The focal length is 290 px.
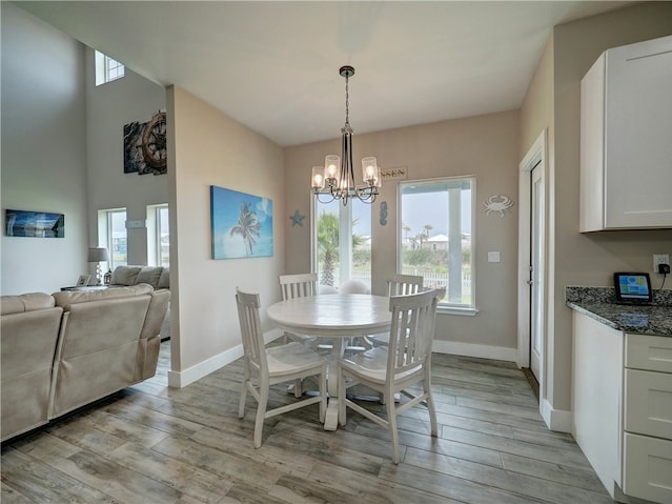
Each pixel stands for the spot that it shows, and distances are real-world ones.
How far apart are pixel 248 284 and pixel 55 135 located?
5.59 meters

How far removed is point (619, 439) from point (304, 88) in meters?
3.21

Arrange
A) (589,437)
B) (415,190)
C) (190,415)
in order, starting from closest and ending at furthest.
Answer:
(589,437) → (190,415) → (415,190)

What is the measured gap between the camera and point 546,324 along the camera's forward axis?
2.10 meters

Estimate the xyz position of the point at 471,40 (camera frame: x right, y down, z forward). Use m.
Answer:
(0.97, -1.51, 2.03)

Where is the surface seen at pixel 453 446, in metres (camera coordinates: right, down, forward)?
(0.75, 1.23, 1.81)

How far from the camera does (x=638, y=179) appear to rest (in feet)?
5.11

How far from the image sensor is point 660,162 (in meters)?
1.53

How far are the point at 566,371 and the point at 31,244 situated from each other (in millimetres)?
7900

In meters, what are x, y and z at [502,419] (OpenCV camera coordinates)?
(1.22, 1.23, 2.09)

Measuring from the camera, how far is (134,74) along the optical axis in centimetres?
568

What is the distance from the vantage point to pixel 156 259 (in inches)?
216

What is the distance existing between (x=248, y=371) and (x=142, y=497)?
82 centimetres

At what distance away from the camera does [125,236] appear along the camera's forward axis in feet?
19.2

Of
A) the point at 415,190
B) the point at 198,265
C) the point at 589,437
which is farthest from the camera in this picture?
the point at 415,190

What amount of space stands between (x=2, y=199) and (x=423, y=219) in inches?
275

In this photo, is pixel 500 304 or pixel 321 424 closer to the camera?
pixel 321 424

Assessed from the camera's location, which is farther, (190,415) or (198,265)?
(198,265)

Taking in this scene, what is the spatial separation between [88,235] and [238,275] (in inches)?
192

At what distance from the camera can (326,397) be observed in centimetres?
208

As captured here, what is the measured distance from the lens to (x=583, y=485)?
4.91 feet

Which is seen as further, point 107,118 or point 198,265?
point 107,118

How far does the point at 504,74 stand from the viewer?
2.44 meters
